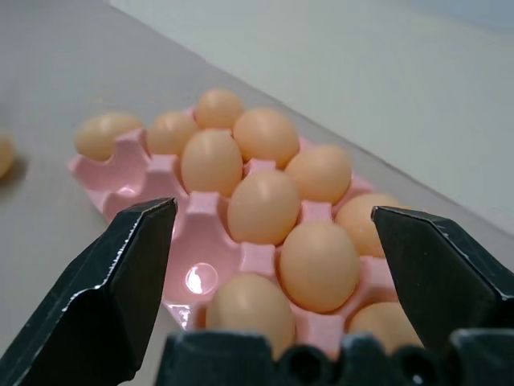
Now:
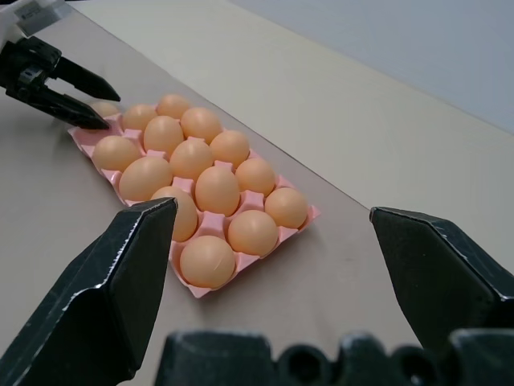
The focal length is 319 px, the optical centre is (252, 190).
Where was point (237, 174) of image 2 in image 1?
[344, 223]
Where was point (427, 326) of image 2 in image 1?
on the gripper
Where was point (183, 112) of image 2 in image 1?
[235, 117]
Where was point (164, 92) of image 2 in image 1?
[196, 84]
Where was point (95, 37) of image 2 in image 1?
[100, 20]
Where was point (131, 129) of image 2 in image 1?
[161, 155]
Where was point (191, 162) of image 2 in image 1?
[268, 211]
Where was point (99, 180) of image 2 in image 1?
hidden
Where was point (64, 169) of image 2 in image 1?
[68, 224]
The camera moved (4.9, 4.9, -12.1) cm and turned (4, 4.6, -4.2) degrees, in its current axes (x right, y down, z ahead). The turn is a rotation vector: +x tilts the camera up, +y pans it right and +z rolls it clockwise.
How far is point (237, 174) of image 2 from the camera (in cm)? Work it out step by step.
Same point in image 1: (344, 223)
Lens distortion: small
With the camera's turn undone = (344, 223) rotated by (-4, -4.6, 4.2) degrees = (314, 251)
Parallax in x = 314 − 237 = 77 px
Pixels from centre = 314 − 252 = 62 px
Depth = (focal length × move right − pixels from centre × move ahead) ÷ parallax = (319 × 4.9 − 62 × (-12.1)) ÷ 77 = (1563.1 − (-750.2)) ÷ 77 = 2313.3 ÷ 77 = 30.0 cm
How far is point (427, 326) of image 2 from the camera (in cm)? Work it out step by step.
Same point in image 1: it moves with the camera, so can't triangulate
Depth ≈ 7.3 cm
